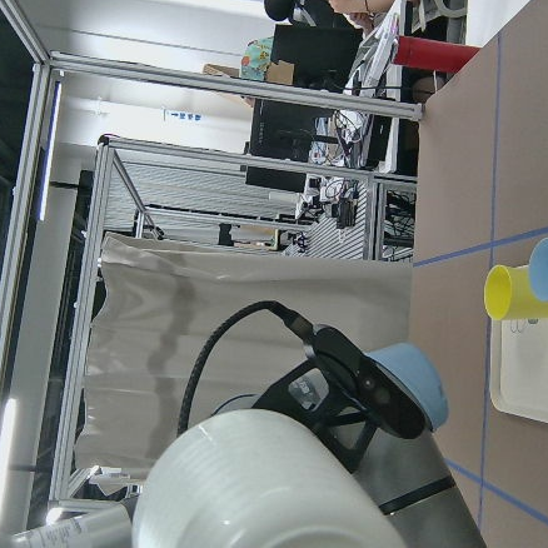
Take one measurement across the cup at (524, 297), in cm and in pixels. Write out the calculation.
Actual size: about 6.9 cm
Edges: (524, 267), (524, 318)
Size in pixels = 318 - 267 = 51 px
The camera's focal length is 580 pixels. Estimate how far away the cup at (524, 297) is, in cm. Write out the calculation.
Distance from the camera = focal length * actual size / size in pixels = 580 * 6.9 / 51 = 78.5 cm
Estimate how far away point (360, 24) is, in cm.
255.8
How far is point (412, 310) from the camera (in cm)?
137.7
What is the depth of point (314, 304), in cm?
194.2
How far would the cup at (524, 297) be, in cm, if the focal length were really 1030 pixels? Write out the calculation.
Distance from the camera = focal length * actual size / size in pixels = 1030 * 6.9 / 51 = 139.4 cm
